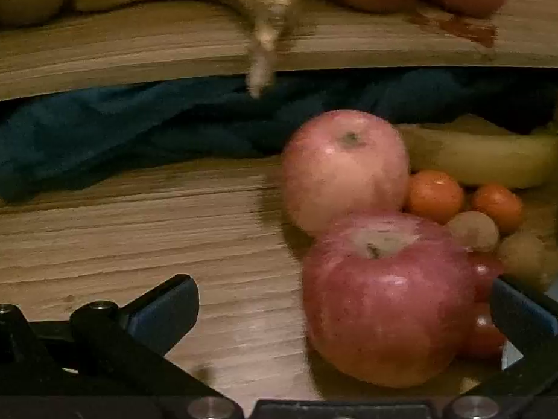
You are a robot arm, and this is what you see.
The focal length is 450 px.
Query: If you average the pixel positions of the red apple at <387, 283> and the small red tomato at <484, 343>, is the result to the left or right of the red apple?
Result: right
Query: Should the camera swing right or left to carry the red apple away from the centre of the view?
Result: left
